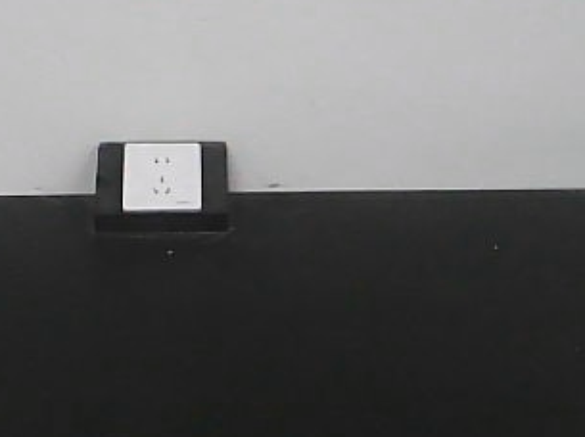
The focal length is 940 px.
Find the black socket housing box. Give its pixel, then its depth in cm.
(167, 186), 103.6 cm
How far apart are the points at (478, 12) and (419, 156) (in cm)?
17.8
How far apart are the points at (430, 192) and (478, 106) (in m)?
0.12
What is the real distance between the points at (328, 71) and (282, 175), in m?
0.14
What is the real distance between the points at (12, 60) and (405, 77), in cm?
43.6
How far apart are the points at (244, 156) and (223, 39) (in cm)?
14.3
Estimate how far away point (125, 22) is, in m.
1.02
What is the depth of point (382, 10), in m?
1.03
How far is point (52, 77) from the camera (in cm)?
104.7
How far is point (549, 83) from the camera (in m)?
1.08
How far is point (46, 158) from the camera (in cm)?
109.1
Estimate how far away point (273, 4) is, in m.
1.02
